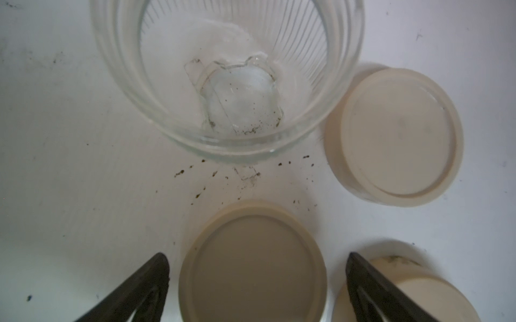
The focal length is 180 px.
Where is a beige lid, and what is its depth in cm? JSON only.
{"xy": [393, 142], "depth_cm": 11.2}
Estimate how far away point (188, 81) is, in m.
0.118
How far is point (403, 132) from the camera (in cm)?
11.4
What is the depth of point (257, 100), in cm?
12.1
